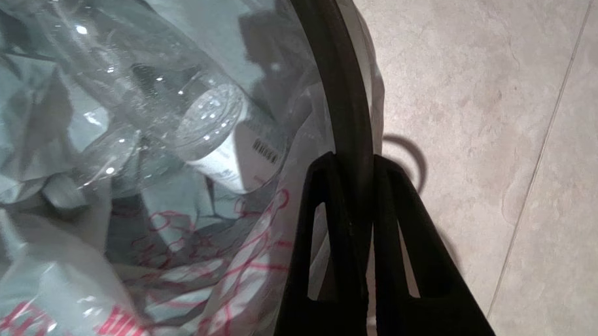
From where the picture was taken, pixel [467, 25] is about 16.9 in away.
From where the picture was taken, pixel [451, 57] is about 17.2 in away.
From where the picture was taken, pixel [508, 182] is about 18.1 in away.
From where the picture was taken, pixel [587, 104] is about 17.2 in away.
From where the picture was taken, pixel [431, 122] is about 17.8 in away.
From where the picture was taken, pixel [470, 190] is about 18.3 in away.
